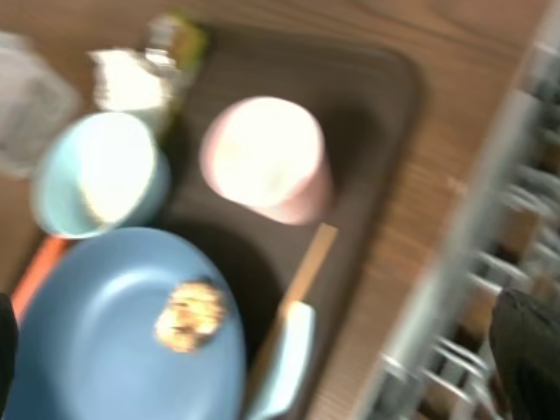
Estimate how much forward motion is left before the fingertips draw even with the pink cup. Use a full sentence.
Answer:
In the pointing direction, the distance still to close between the jaws and the pink cup is 24.0 centimetres.
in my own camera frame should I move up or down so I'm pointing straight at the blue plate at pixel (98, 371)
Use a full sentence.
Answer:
In the wrist camera image, pointing straight at the blue plate requires the gripper to move down.
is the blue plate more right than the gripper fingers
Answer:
no
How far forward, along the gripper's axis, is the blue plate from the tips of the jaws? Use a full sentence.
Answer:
Looking down the gripper's axis, the fingertips are behind the blue plate by 19.5 centimetres.
